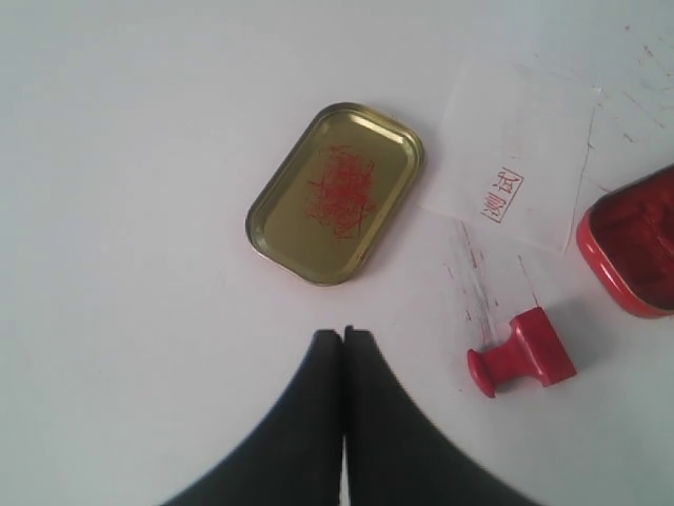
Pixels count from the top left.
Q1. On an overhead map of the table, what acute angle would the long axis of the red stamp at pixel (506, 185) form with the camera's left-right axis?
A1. ~60 degrees

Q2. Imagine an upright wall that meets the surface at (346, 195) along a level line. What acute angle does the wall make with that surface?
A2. ~90 degrees

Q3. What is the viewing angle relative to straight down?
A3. ~22 degrees

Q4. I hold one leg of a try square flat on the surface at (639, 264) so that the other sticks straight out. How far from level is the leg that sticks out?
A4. ~87 degrees

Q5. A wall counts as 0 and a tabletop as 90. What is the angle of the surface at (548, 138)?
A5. ~90 degrees

